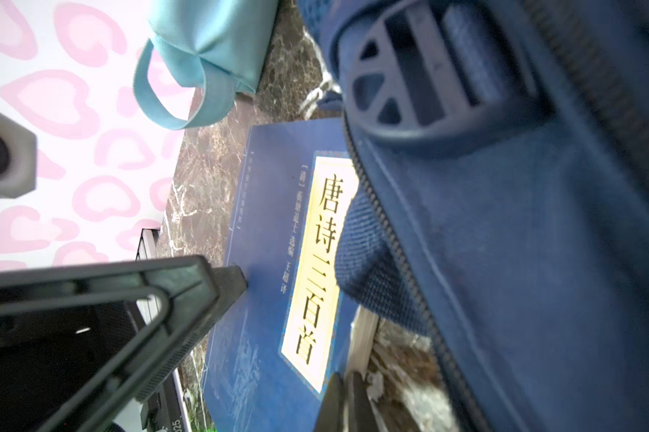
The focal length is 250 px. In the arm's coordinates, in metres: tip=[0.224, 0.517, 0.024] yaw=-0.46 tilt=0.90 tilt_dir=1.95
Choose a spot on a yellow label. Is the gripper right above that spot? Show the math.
Yellow label: pixel (334, 184)
Where the gripper would land: (340, 369)
Offset right in the picture ≈ -0.003 m
Offset up in the picture ≈ 0.067 m
Picture right, in the arm's axes = (cos(yaw), sin(yaw)) = (cos(-0.46), sin(-0.46)) = (0.896, -0.444)
Picture up, in the arm's axes = (-sin(yaw), cos(yaw)) = (0.444, 0.896)
Move = offset right × picture right + offset up × picture up = -0.003 × (0.896, -0.444) + 0.067 × (0.444, 0.896) = (0.027, 0.061) m
New position = tip + move = (0.224, 0.517) + (0.027, 0.061) = (0.251, 0.578) m
Distance to move = √(0.027² + 0.061²) = 0.067 m
Lined up (within 0.02 m)? 0.067 ≥ 0.02, so no
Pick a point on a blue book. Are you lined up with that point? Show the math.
Blue book: pixel (277, 351)
Where the gripper would land: (340, 369)
Offset right in the picture ≈ -0.042 m
Offset up in the picture ≈ -0.004 m
Picture right, in the arm's axes = (cos(yaw), sin(yaw)) = (cos(-0.46), sin(-0.46)) = (0.896, -0.444)
Picture up, in the arm's axes = (-sin(yaw), cos(yaw)) = (0.444, 0.896)
Move = offset right × picture right + offset up × picture up = -0.042 × (0.896, -0.444) + (-0.004) × (0.444, 0.896) = (-0.039, 0.015) m
New position = tip + move = (0.224, 0.517) + (-0.039, 0.015) = (0.185, 0.532) m
Distance to move = √((-0.039)² + 0.015²) = 0.042 m
Lined up (within 0.02 m)? 0.042 ≥ 0.02, so no
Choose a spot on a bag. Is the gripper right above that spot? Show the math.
Bag: pixel (212, 36)
Where the gripper would land: (340, 369)
Offset right in the picture ≈ -0.076 m
Offset up in the picture ≈ 0.154 m
Picture right, in the arm's axes = (cos(yaw), sin(yaw)) = (cos(-0.46), sin(-0.46)) = (0.896, -0.444)
Picture up, in the arm's axes = (-sin(yaw), cos(yaw)) = (0.444, 0.896)
Move = offset right × picture right + offset up × picture up = -0.076 × (0.896, -0.444) + 0.154 × (0.444, 0.896) = (0.000, 0.172) m
New position = tip + move = (0.224, 0.517) + (0.000, 0.172) = (0.224, 0.689) m
Distance to move = √(0.000² + 0.172²) = 0.172 m
Lined up (within 0.02 m)? 0.172 ≥ 0.02, so no
